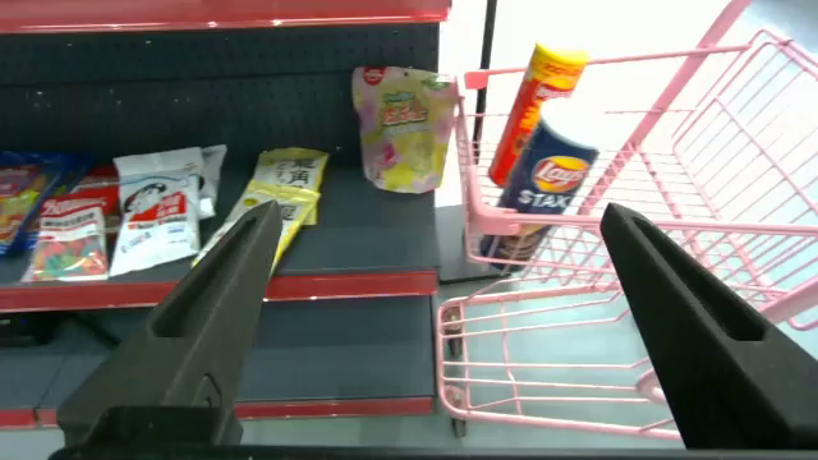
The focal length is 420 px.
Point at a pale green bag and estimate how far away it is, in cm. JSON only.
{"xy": [403, 128], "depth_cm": 69.3}
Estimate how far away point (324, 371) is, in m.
0.953
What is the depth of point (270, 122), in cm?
77.9
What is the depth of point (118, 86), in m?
0.712
